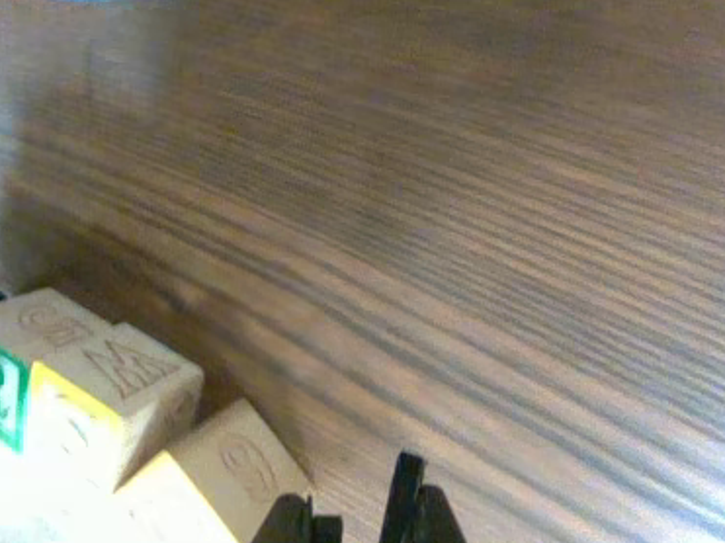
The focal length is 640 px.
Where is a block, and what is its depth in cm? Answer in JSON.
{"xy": [114, 387], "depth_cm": 14.9}
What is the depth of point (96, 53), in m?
0.155
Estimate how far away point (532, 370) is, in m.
0.122
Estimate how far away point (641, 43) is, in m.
0.100
